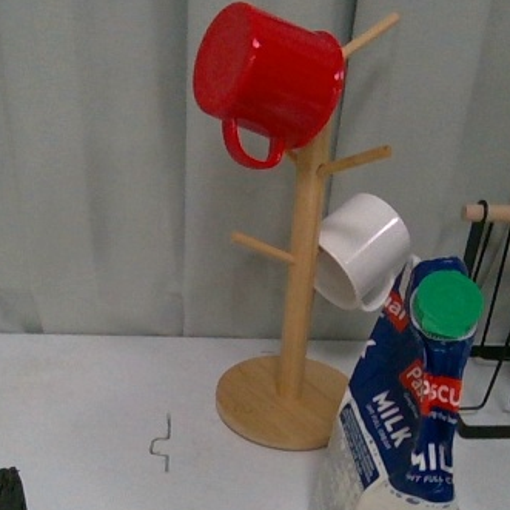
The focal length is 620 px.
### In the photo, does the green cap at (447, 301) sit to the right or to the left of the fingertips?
Right

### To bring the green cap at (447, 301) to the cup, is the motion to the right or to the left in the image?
Left

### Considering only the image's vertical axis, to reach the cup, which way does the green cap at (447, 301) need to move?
Up

